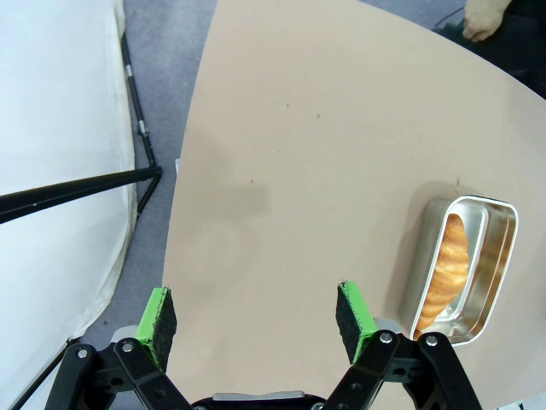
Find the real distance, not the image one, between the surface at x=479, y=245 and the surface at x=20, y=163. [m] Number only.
0.892
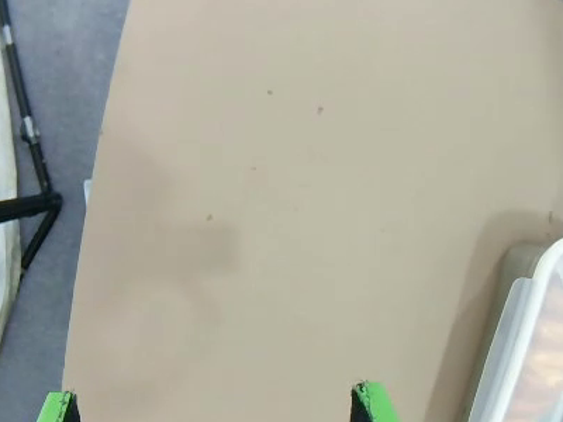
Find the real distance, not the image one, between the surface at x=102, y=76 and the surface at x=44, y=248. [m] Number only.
0.427
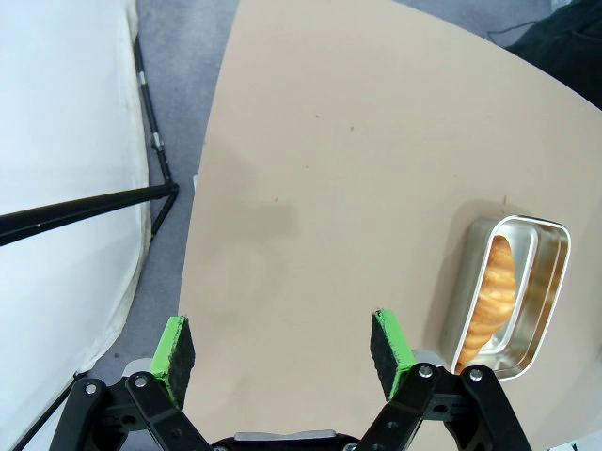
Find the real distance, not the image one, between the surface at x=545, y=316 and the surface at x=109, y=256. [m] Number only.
1.092
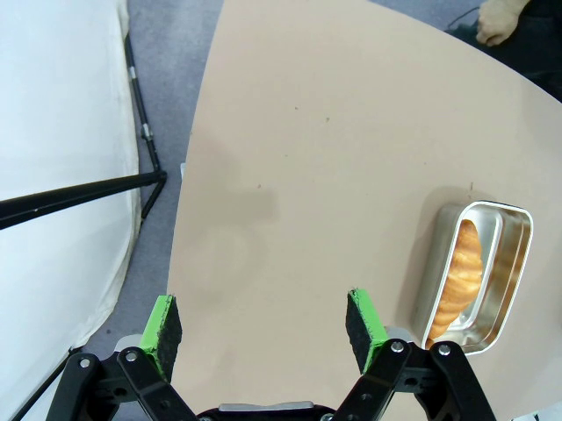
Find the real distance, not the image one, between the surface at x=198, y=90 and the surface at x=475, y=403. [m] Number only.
1.195
